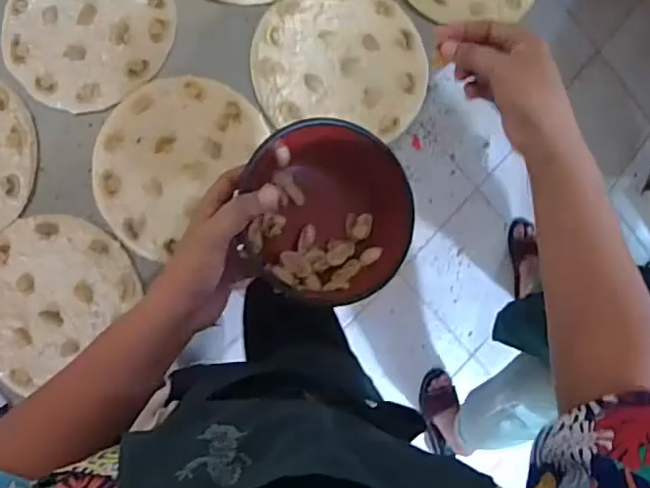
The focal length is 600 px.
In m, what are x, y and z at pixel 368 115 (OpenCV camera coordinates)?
(0.049, -0.143, 0.657)

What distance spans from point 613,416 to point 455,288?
112.9cm

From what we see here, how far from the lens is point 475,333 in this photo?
1500mm

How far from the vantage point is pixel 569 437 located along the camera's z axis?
364mm

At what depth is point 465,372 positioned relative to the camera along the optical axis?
4.906ft

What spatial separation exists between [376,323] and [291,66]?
879 mm

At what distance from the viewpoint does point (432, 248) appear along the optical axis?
1.45 metres

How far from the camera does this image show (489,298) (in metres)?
1.50

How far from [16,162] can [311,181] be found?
1.076 feet

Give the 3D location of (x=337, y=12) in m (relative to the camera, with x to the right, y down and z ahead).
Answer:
(0.015, -0.264, 0.655)

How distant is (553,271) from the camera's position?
0.41m

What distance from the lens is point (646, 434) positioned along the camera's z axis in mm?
324

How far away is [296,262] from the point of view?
19.54 inches

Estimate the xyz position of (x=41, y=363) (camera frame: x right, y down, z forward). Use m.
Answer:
(-0.304, 0.131, 0.590)

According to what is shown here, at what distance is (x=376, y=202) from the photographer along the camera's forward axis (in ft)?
1.67
